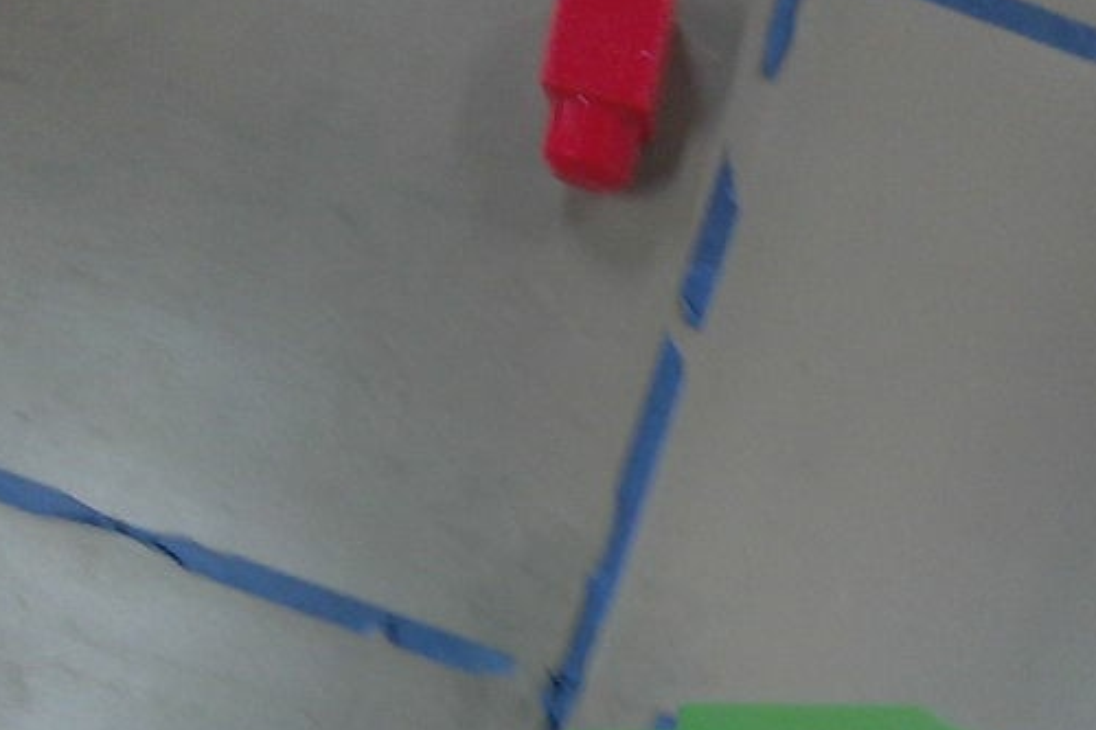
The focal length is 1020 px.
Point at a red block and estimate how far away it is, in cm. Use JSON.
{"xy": [608, 40], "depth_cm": 27.6}
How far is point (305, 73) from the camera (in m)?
0.312
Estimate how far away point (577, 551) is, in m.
0.319
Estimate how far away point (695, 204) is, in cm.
31.2
